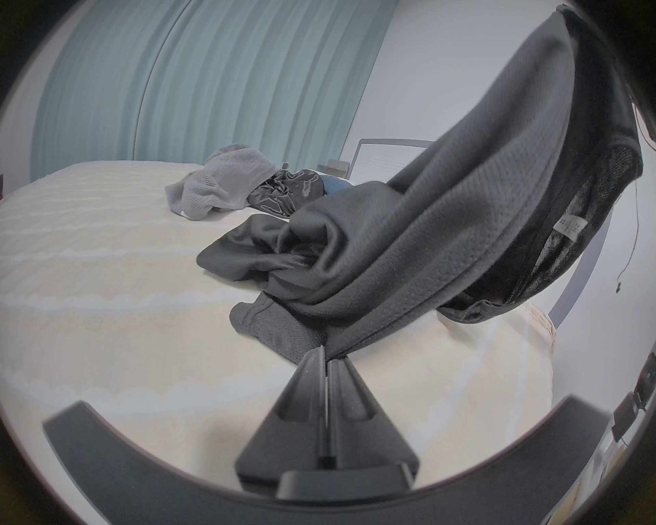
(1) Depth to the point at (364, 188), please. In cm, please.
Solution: ~11.3 centimetres
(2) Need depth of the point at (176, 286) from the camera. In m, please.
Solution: ~0.118 metres
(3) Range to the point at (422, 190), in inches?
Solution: ~2.6 inches
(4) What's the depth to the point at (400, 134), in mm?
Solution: ~880 millimetres
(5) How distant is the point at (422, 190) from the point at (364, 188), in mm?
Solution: ~53 millimetres
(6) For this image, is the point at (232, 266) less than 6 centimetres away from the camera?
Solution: no
